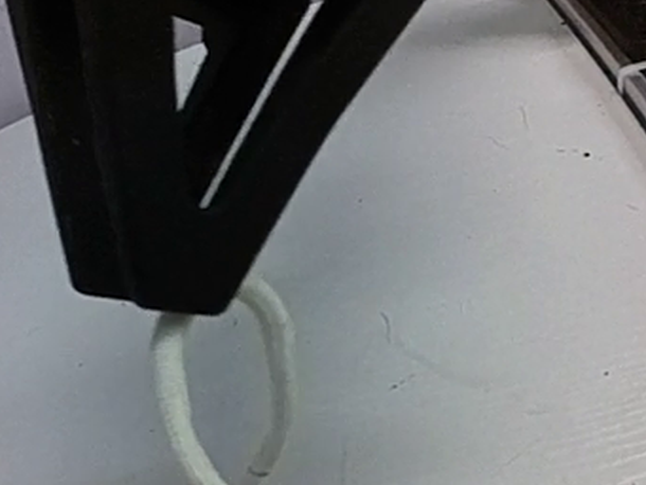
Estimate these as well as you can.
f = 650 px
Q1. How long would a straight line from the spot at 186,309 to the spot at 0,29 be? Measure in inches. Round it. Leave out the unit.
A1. 27

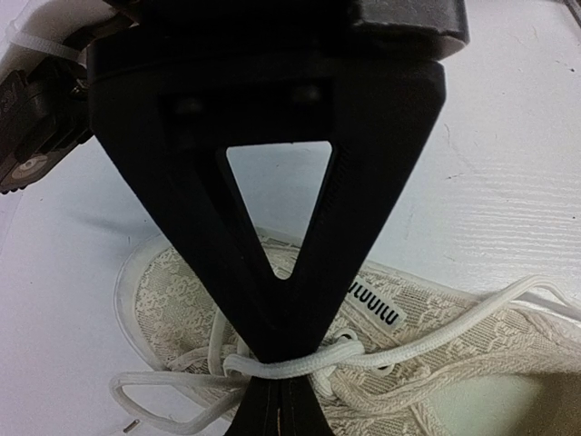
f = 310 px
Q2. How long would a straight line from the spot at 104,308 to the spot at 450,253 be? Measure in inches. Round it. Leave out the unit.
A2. 10

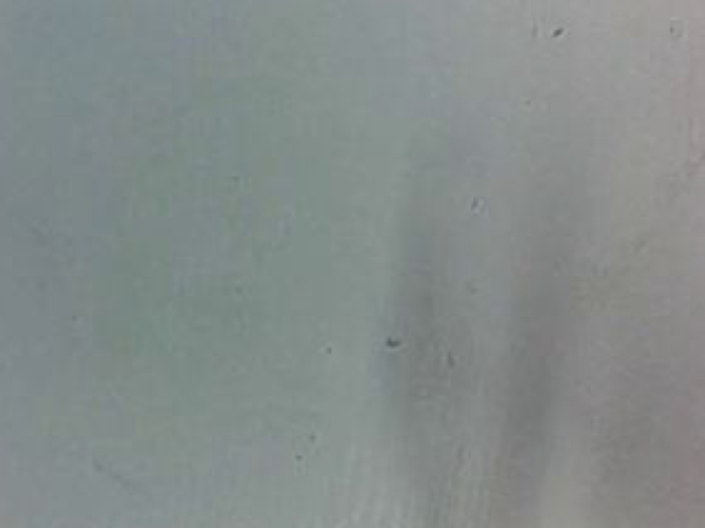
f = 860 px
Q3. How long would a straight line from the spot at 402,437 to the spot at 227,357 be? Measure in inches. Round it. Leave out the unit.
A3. 2

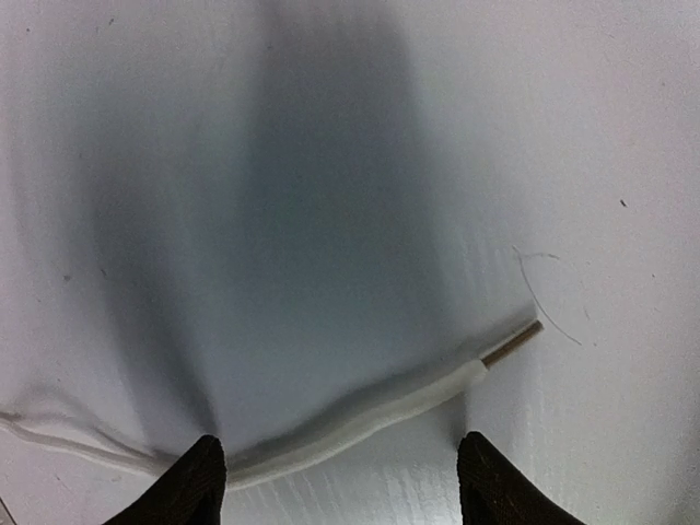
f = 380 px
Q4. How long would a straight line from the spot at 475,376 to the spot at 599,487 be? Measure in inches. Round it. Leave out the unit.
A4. 3

